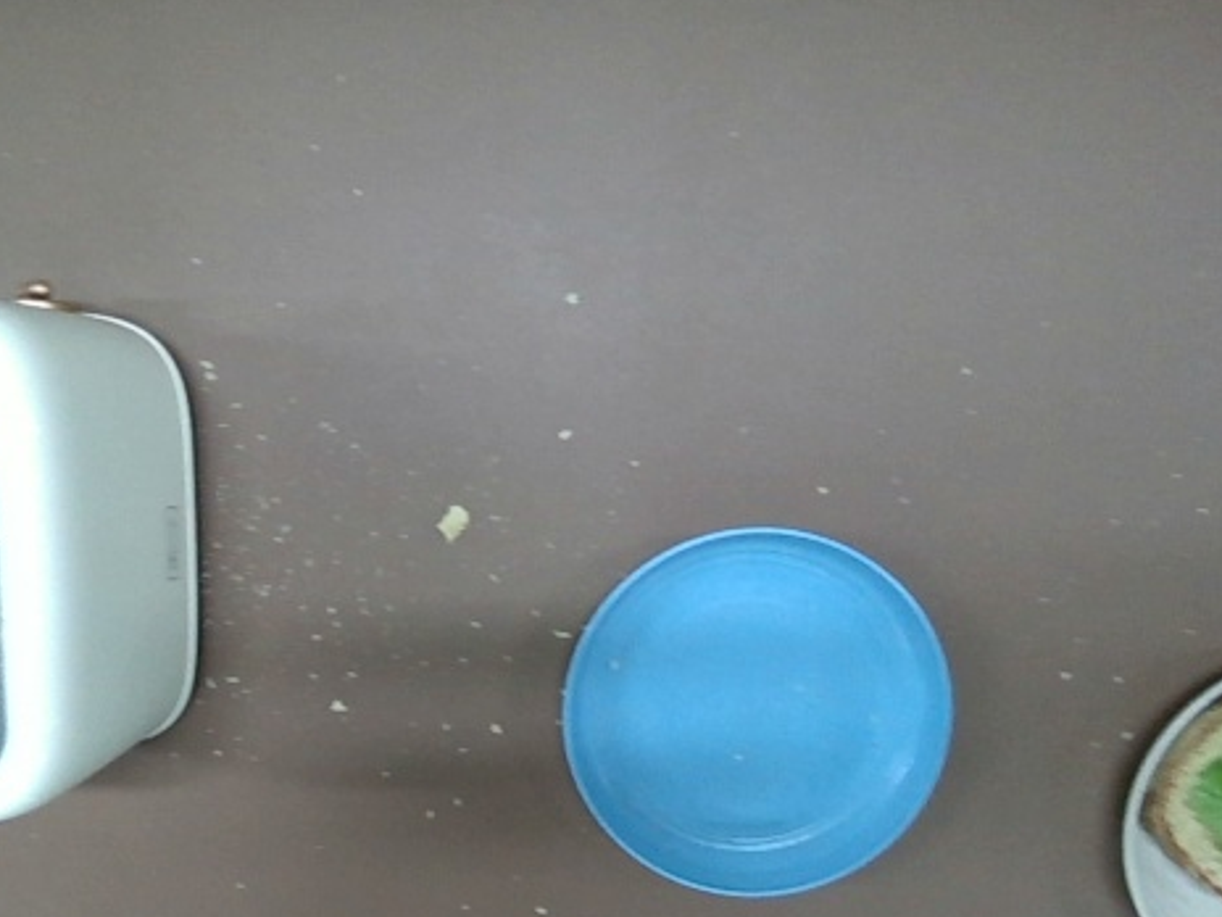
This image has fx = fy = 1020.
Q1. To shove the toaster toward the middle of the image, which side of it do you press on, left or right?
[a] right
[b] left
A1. [b] left

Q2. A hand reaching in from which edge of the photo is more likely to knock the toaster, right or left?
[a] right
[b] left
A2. [b] left

